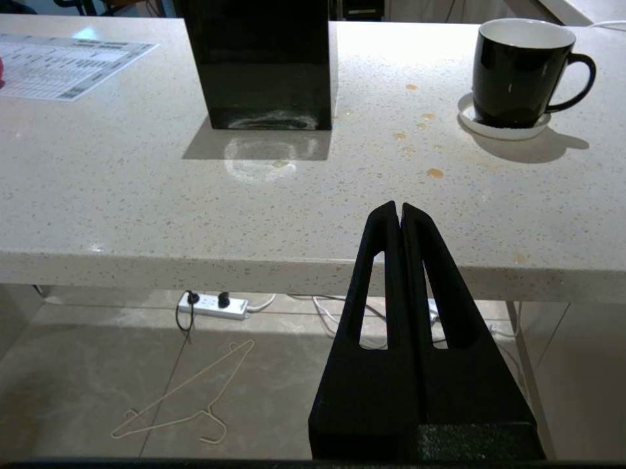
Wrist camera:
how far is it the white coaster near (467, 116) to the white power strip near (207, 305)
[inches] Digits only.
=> 43
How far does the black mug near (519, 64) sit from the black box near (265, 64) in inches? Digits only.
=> 10
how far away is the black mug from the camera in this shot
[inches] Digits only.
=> 16
